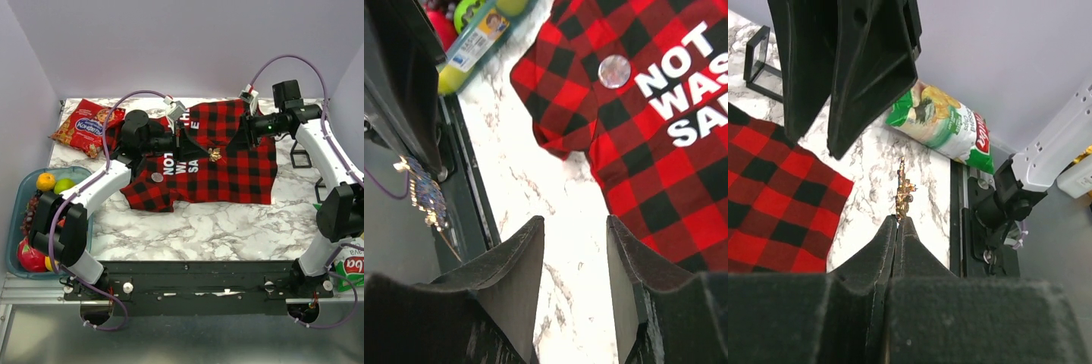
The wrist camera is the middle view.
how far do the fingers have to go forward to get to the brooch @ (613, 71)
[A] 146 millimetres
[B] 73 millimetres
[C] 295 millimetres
[C]
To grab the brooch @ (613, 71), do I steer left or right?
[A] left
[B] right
[B]
